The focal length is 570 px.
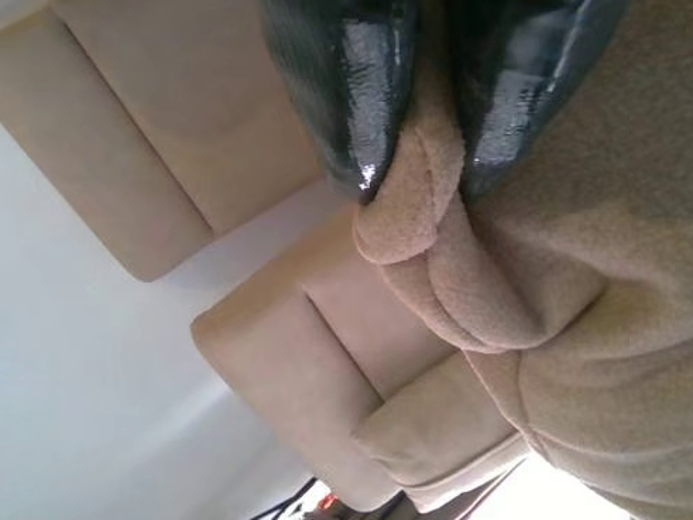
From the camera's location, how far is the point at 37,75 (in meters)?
0.927

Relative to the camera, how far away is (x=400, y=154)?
0.243ft

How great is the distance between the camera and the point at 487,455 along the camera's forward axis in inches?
34.35

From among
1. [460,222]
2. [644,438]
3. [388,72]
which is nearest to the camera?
[388,72]

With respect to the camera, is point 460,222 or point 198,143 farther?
point 198,143

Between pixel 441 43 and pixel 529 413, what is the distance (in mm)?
107

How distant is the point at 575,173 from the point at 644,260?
0.021 m

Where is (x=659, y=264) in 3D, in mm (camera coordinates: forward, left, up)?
(100, -55, -1)

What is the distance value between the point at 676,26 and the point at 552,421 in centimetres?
9.6

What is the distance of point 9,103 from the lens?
931mm

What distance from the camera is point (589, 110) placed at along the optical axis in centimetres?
9.1

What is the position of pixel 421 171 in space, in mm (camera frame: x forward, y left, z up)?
(73, -10, 11)

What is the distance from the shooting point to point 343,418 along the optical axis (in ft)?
2.952

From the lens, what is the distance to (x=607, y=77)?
88 mm

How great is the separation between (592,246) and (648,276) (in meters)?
0.012

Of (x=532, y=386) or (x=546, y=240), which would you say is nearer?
(x=546, y=240)

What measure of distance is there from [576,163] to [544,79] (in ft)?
0.118

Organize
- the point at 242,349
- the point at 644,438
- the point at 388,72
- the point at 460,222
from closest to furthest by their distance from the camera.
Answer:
the point at 388,72
the point at 460,222
the point at 644,438
the point at 242,349

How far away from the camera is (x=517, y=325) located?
0.107 m

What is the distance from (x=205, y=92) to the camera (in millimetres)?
1018

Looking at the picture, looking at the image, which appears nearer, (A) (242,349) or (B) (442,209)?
(B) (442,209)

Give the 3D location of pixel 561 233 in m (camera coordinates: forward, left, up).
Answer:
(0.101, -0.038, 0.005)

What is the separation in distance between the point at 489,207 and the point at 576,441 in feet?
0.241
